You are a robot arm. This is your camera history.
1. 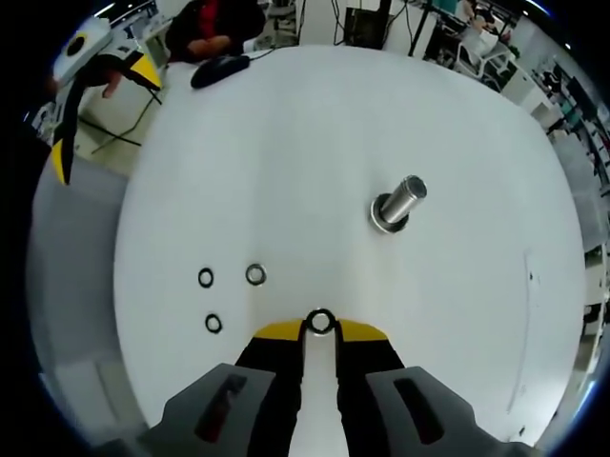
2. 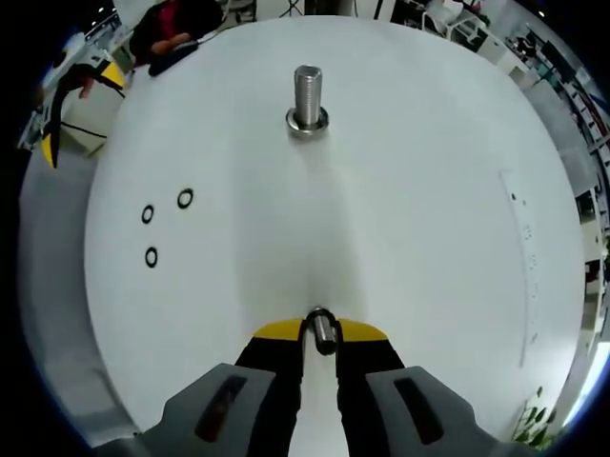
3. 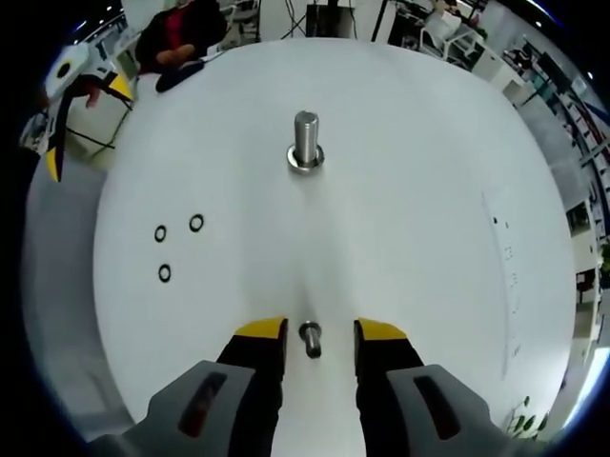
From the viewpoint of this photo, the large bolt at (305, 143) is one hundred fifty-five millimetres away.
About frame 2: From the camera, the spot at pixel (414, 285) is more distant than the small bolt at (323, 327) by twenty-one millimetres.
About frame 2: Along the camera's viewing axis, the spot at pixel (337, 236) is one hundred forty-eight millimetres out.
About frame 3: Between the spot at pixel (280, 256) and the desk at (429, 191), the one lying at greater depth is the desk at (429, 191).
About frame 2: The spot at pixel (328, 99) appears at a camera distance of one hundred seventy-six millimetres.
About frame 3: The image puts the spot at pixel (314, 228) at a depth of one hundred eighty-four millimetres.
